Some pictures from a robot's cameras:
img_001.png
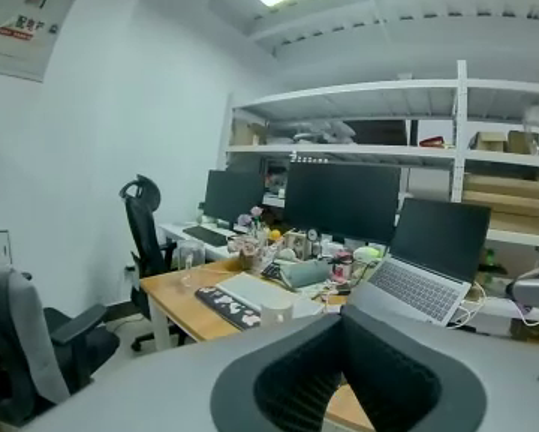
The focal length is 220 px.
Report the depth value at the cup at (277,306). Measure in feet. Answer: About 1.8ft.
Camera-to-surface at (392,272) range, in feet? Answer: It's about 2.3ft away.
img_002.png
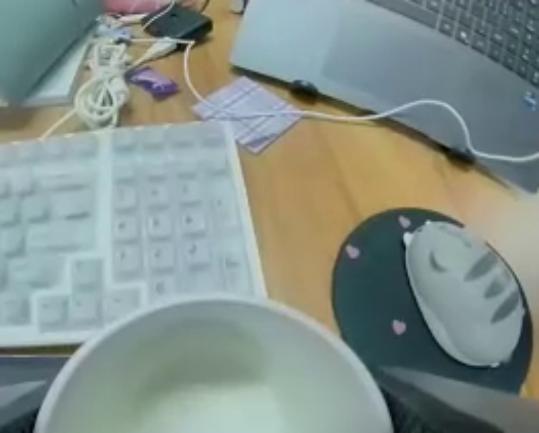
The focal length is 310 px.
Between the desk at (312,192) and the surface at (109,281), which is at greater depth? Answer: The desk at (312,192) lies farther out.
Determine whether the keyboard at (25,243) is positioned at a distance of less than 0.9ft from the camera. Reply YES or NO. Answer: YES
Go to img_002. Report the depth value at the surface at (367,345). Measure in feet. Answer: About 0.6ft.
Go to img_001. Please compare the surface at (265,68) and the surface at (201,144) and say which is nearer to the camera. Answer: Should be the surface at (201,144).
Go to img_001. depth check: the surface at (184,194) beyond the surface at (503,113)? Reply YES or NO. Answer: YES
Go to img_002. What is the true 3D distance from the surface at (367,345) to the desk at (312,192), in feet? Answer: Somewhere around 0.4ft.
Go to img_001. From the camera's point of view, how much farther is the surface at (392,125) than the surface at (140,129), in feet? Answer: It's 6.0ft deeper.
